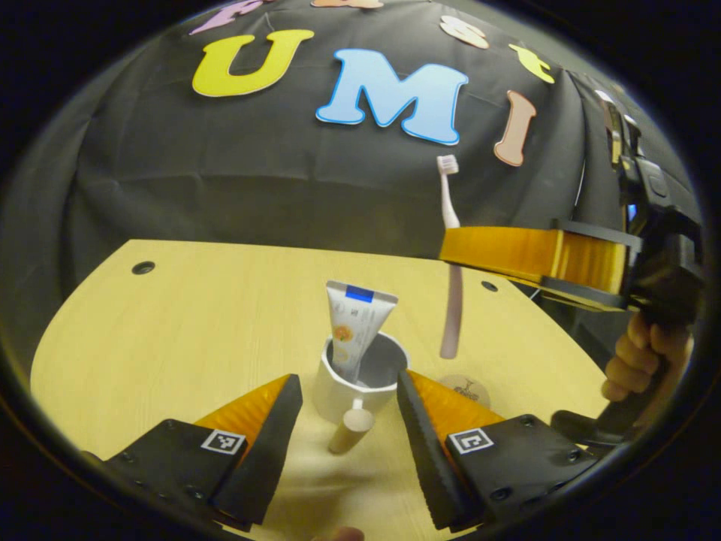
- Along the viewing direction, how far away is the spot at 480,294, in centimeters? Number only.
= 60.7
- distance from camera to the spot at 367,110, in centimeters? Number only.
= 49.6
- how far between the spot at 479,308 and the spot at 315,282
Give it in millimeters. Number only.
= 400
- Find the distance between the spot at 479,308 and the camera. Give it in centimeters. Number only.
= 53.8
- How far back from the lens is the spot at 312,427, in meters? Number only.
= 0.212
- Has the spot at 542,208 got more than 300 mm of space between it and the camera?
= yes
